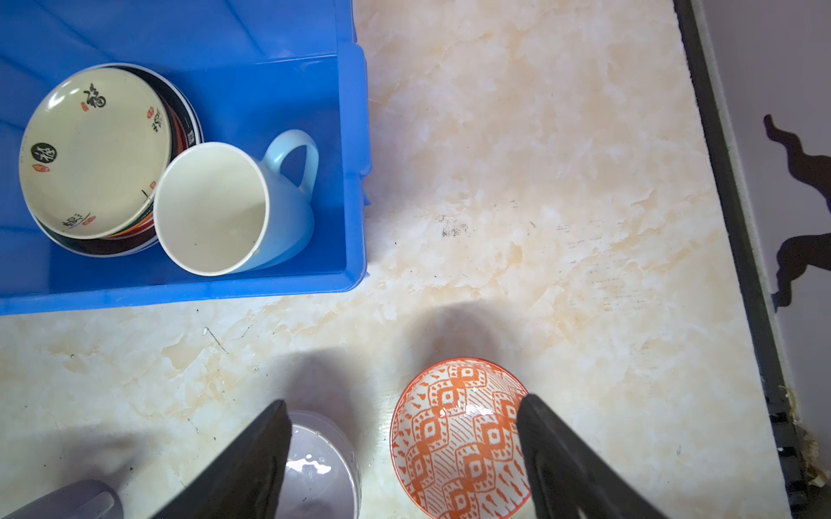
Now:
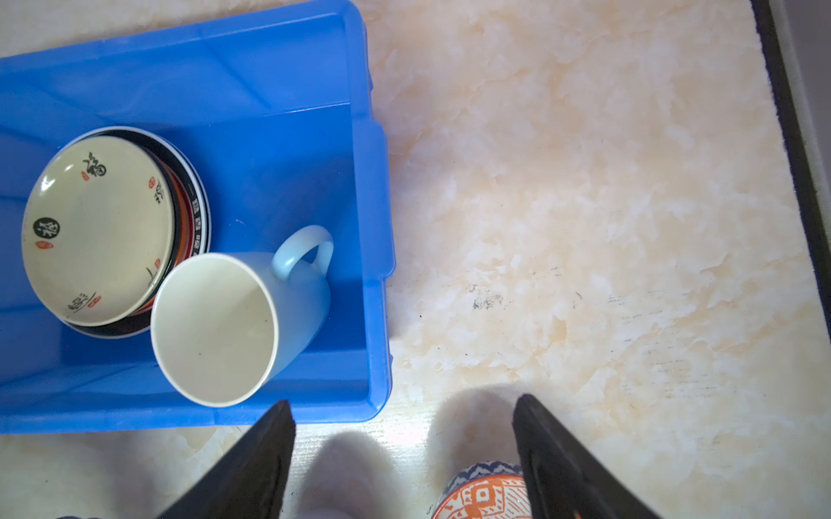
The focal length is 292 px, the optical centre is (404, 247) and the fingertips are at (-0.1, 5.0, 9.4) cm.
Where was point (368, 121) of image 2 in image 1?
[350, 43]
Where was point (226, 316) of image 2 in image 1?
[219, 222]
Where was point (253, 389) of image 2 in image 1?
[244, 258]
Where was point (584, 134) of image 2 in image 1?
[538, 89]
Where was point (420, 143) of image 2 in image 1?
[398, 93]
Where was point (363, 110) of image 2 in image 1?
[346, 37]
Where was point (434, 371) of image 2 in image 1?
[407, 292]
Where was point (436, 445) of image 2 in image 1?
[407, 358]
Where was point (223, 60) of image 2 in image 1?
out of view
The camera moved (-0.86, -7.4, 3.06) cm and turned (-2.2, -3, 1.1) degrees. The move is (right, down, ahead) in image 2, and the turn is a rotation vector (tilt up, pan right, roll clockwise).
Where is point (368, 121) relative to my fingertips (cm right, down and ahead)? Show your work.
Match in image 1: (350, 43)
Lens distortion: small, but non-square pixels can throw off triangulation
Depth by eye ≈ 18.0 cm
Right of the camera ≈ -2.3 cm
Down from the camera ≈ -7.3 cm
From the fingertips = (right, down, depth) − fingertips = (-2.3, -7.3, 18.0) − (-0.1, 5.0, 9.4) = (-2.2, -12.3, 8.6) cm
Is that point where the fingertips would close? no
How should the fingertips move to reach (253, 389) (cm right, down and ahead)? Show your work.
Match in image 1: (244, 258)
Lens distortion: small
Without the rotation = (244, 258) rotated by (2.2, 3, -1.1) degrees = (264, 249)
Parallax in y = 249 − 389 = -140 px
Pixels from centre = 249 − 247 = 2 px
Depth = (focal length × move down − pixels from centre × move ahead) ÷ parallax = (292 × (-7.4) − 2 × 3.06) ÷ (-140) = (-2160.8 − 6.12) ÷ (-140) = -2166.92 ÷ (-140) = 15.5 cm
Right of the camera ≈ -8.1 cm
Down from the camera ≈ 7.1 cm
From the fingertips = (right, down, depth) − fingertips = (-8.1, 7.1, 15.5) − (-0.1, 5.0, 9.4) = (-8.0, 2.1, 6.1) cm
Is that point where the fingertips would close? no
